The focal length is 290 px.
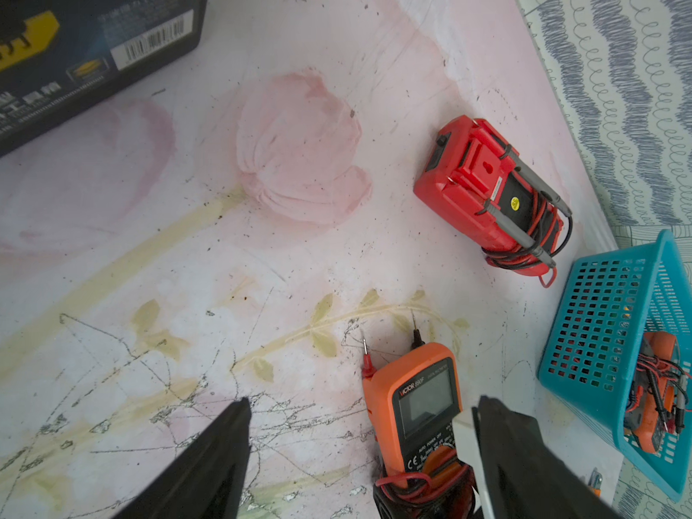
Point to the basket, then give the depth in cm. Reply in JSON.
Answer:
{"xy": [603, 332], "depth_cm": 35.0}

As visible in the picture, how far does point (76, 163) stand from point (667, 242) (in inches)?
23.42

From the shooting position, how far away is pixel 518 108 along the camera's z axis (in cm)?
35.2

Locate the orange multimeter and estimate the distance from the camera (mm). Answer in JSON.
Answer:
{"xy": [422, 403], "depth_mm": 236}

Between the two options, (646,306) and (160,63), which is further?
(646,306)

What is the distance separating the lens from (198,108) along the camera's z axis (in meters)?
0.191

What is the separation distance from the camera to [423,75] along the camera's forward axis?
0.276m

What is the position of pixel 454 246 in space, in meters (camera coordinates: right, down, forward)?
(0.119, -0.014, 0.309)

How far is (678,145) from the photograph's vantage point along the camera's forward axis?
0.379m

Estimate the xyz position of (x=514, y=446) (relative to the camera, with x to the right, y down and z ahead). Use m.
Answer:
(0.043, 0.045, 0.072)

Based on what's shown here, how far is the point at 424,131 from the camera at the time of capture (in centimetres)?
28.1

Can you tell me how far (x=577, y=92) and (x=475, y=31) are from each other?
0.227m

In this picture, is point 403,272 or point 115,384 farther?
point 403,272

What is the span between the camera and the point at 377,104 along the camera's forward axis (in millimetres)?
253

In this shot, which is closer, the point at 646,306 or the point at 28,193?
the point at 28,193

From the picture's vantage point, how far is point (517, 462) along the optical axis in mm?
71

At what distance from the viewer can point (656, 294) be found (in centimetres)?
42.8

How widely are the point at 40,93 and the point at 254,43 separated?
0.125m

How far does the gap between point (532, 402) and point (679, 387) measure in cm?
24.8
